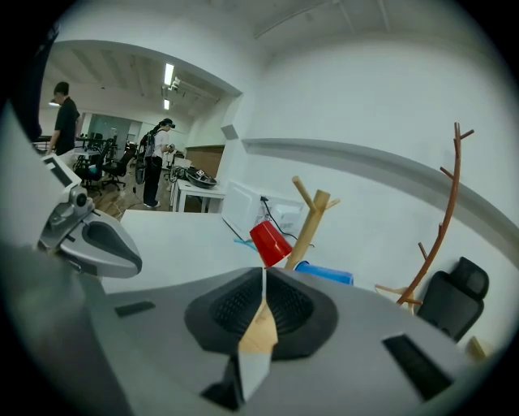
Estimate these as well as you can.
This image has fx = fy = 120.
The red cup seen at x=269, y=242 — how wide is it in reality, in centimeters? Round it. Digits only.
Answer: 5
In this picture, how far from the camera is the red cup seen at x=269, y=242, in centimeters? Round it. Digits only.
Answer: 21
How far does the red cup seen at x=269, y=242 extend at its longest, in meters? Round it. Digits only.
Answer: 0.07
